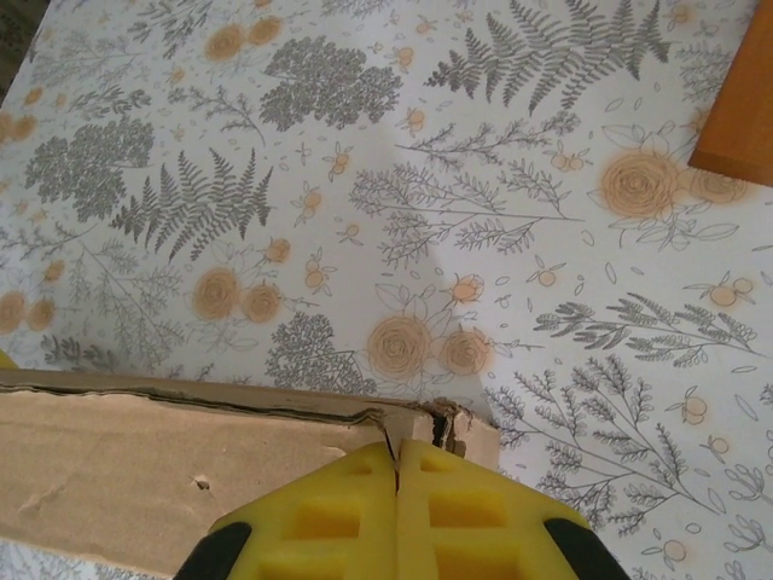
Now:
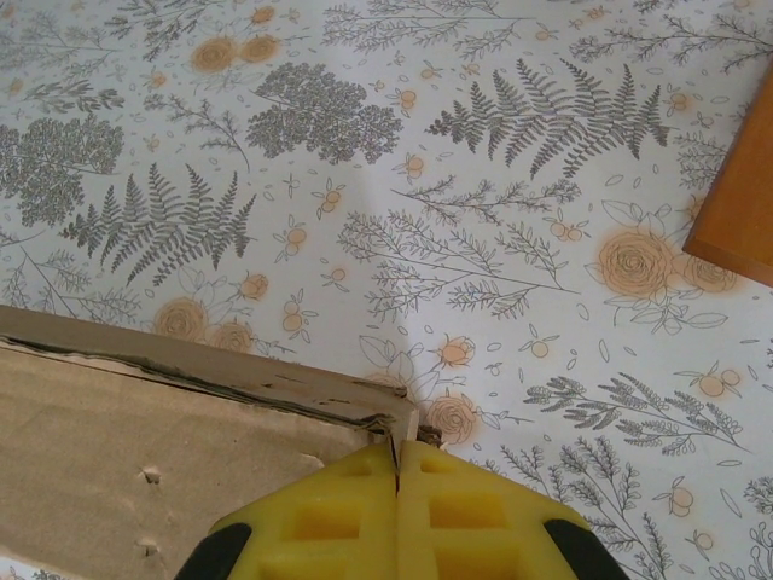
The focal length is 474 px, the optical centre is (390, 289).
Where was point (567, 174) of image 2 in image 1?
[565, 106]
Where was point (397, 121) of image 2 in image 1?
[397, 78]
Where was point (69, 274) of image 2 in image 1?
[120, 259]
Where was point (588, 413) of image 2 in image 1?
[598, 334]
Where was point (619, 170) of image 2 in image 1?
[618, 94]
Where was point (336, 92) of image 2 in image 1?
[338, 60]
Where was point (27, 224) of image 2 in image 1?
[82, 220]
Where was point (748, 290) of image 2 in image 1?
[759, 197]
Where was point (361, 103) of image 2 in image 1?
[362, 66]
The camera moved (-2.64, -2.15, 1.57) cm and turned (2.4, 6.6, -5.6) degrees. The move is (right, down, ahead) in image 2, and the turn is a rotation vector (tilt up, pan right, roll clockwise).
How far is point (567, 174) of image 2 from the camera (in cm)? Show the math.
Match in image 1: (565, 106)
Lens distortion: small
Corrected for the turn = (565, 106) rotated by (-2.4, -6.6, 5.6) degrees = (518, 149)
Parallax in x = 518 - 567 = -49 px
Pixels from centre = 518 - 390 = 128 px
Depth = (focal length × move right - pixels from centre × move ahead) / parallax = (474 × (-2.64) - 128 × 1.57) / (-49) = (-1251.36 - 200.96) / (-49) = -1452.32 / (-49) = 29.6 cm
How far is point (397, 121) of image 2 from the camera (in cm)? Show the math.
Match in image 1: (397, 78)
Lens distortion: small
Corrected for the turn = (397, 78) rotated by (-2.4, -6.6, 5.6) degrees = (362, 100)
Parallax in x = 362 - 397 = -35 px
Pixels from centre = 362 - 390 = -28 px
Depth = (focal length × move right - pixels from centre × move ahead) / parallax = (474 × (-2.64) - (-28) × 1.57) / (-35) = (-1251.36 - (-43.96)) / (-35) = -1207.4 / (-35) = 34.5 cm
